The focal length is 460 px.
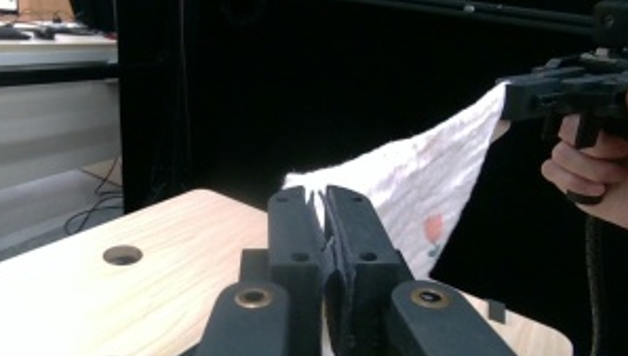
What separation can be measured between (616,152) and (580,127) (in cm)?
4.5

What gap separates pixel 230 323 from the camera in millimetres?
65

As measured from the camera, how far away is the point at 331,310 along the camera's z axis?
0.306 ft

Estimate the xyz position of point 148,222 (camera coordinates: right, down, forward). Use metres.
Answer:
(-0.247, 0.066, 0.661)

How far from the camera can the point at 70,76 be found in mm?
1295

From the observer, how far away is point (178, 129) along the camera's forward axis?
5.244ft

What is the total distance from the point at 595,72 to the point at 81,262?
556 mm

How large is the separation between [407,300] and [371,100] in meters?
1.25

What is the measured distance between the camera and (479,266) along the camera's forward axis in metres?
1.24

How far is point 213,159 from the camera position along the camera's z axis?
1.65 metres

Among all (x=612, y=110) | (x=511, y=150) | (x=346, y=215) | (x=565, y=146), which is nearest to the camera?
(x=346, y=215)

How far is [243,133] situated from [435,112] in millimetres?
645

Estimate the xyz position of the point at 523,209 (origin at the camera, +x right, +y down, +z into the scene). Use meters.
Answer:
(0.505, 0.078, 1.157)

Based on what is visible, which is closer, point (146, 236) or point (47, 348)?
point (47, 348)

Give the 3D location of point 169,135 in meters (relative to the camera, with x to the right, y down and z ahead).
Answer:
(-0.519, -0.151, 1.604)

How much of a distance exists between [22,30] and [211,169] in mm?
877

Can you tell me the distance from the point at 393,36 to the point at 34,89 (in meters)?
1.15

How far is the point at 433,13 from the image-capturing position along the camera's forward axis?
116.7cm

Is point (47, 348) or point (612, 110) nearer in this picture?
point (612, 110)

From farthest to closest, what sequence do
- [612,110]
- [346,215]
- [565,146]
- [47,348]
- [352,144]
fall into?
[352,144]
[47,348]
[565,146]
[612,110]
[346,215]

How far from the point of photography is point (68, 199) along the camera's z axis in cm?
197.8

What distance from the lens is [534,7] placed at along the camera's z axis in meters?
1.08

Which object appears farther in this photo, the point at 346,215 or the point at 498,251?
the point at 498,251
